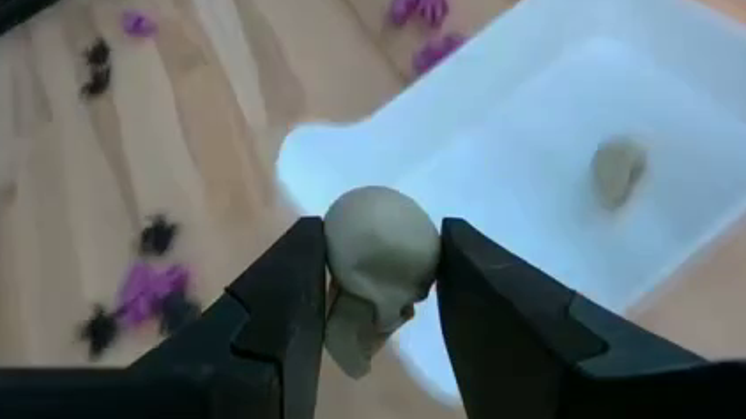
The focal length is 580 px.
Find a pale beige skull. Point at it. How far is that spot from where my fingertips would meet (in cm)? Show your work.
Where the fingertips would meet: pixel (395, 256), depth ≈ 10.9 cm
Pale beige skull: pixel (379, 250), depth ≈ 9.7 cm
Forward = object depth - fingertip depth = 9.7 - 10.9 = -1.2 cm
Right of the fingertips ≈ -0.4 cm
Down from the fingertips ≈ -0.3 cm
Total distance = √(forward² + right² + down²) = √((-1.2)² + (-0.4)² + (-0.3)²) = 1.3 cm
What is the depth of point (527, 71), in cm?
30.7
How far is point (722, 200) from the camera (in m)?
0.249
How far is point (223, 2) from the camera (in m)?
0.450
